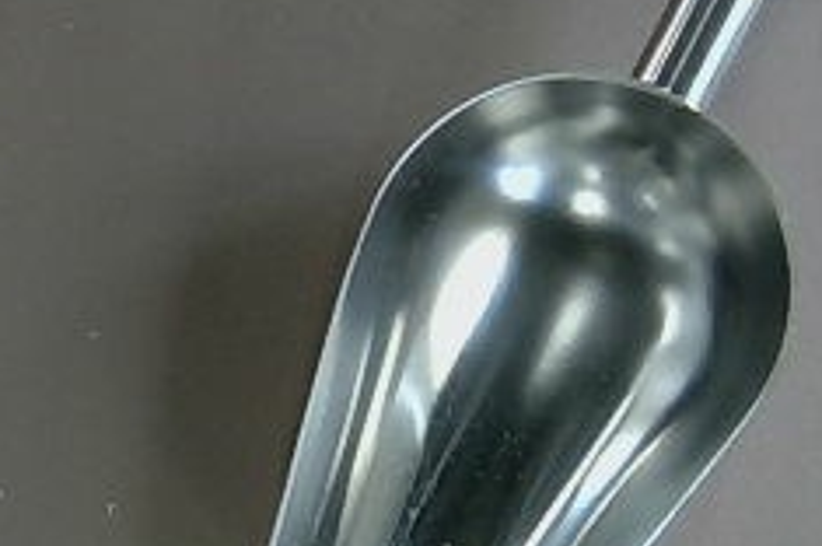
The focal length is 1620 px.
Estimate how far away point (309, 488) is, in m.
0.371
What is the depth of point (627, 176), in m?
0.371
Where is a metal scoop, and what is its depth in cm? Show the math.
Pixel: (557, 334)
Endpoints: (443, 122), (784, 259)
Size in pixels = sqrt((784 - 443)**2 + (259 - 122)**2) = 367 px
True size ~ 8.1 cm
Depth = focal length * true size / size in pixels = 1620 * 8.1 / 367 = 35.8 cm
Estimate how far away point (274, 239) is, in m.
0.400
